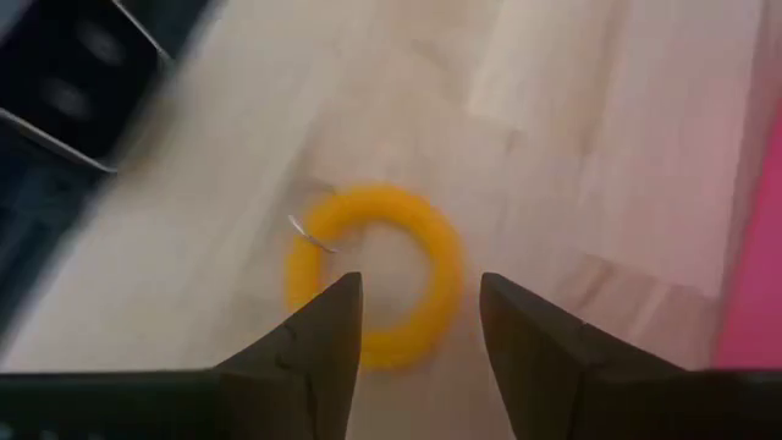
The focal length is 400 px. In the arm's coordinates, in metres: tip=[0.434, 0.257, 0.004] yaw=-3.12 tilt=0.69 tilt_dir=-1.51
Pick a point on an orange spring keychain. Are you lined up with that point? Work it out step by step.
Orange spring keychain: pixel (372, 275)
Going straight down, the gripper lands at: (424, 293)
Error right in the picture ≈ -0.016 m
Error up in the picture ≈ 0.006 m
Picture right, in the arm's axes = (cos(yaw), sin(yaw)) = (cos(-3.12), sin(-3.12)) = (-1.000, -0.022)
Picture up, in the arm's axes = (-sin(yaw), cos(yaw)) = (0.022, -1.000)
Move = error right × picture right + error up × picture up = -0.016 × (-1.000, -0.022) + 0.006 × (0.022, -1.000) = (0.016, -0.006) m
Target = tip + move = (0.434, 0.257) + (0.016, -0.006) = (0.450, 0.251) m
Distance to move = √(0.016² + (-0.006)²) = 0.017 m
Lined up (within 0.02 m)? 0.017 < 0.02, so yes
